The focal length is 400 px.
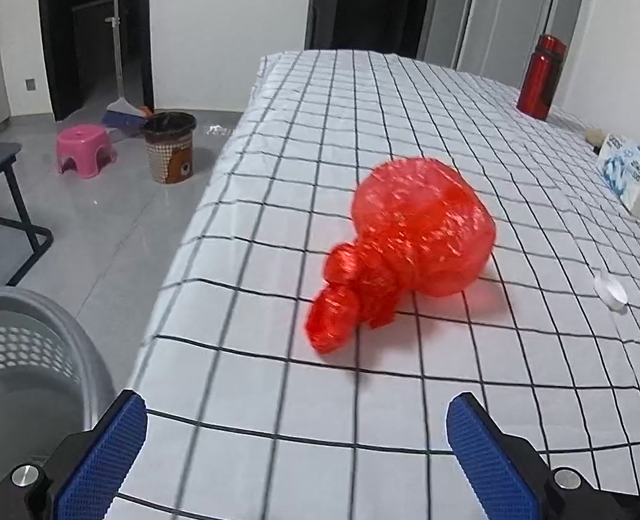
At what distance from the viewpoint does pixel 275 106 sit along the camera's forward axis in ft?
1.644

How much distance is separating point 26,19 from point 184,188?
1.842 meters

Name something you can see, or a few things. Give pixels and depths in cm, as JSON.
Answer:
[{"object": "pink stool", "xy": [83, 149], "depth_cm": 159.0}, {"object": "crumpled red plastic bag", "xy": [404, 242], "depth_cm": 22.8}, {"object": "checked tablecloth", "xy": [362, 127], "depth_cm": 47.5}, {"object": "brown bin", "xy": [169, 146], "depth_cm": 155.6}]

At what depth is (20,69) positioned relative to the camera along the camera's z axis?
1.920m

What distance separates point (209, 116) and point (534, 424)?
238.5 cm

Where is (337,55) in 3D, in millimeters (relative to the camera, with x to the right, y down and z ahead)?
(44, -463, 807)

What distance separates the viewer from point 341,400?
196 millimetres

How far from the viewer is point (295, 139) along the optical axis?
423 mm

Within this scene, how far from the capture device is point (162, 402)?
0.588ft

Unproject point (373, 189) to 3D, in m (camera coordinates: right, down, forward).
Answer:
(0.035, -0.047, 0.257)

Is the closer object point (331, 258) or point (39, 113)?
point (331, 258)

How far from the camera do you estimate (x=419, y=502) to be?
0.157 metres

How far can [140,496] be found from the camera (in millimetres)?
141

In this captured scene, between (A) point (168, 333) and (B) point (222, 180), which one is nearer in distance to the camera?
(A) point (168, 333)

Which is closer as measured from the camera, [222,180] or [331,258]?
[331,258]

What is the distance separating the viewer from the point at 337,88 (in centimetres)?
59.8

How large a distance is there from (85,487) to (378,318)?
0.184 m

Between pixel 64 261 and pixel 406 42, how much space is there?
3.257 metres
